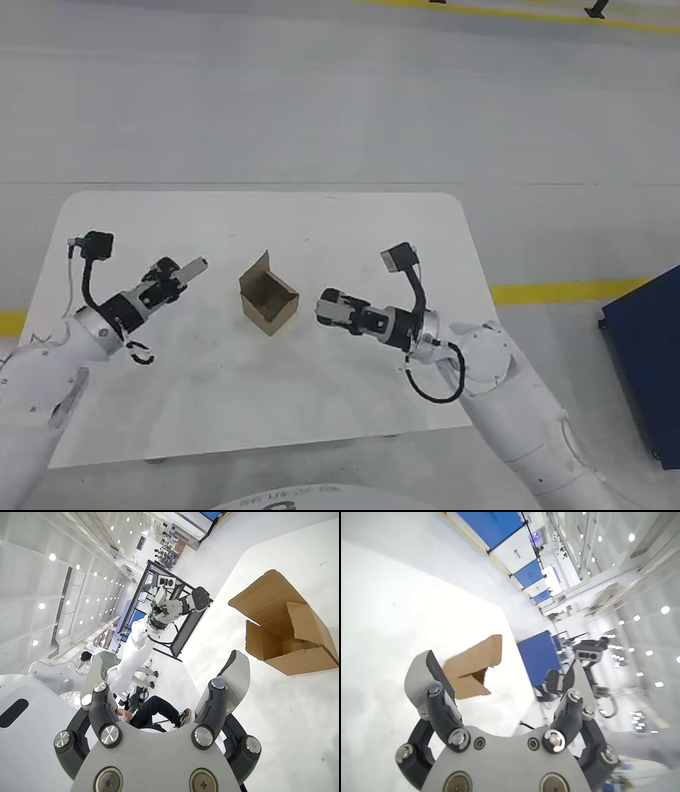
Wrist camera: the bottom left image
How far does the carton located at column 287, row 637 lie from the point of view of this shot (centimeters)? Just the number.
25.1

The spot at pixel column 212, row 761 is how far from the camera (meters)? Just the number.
0.052

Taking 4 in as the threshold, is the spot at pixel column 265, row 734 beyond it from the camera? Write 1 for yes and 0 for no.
1

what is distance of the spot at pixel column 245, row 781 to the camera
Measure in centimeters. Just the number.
22.7

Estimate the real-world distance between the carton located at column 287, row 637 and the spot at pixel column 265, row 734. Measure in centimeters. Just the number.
20.5

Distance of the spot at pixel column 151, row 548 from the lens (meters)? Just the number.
4.902

